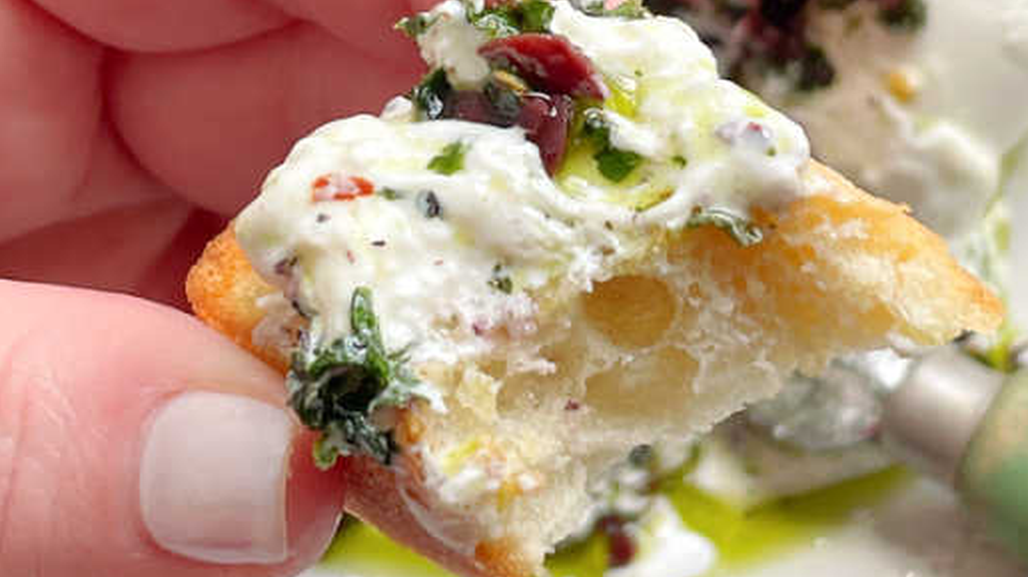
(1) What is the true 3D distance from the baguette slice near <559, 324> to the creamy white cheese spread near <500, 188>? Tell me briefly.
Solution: Looks like 1.4cm.
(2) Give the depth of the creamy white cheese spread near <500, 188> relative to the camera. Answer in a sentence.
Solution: It's roughly 19.2cm from the lens.
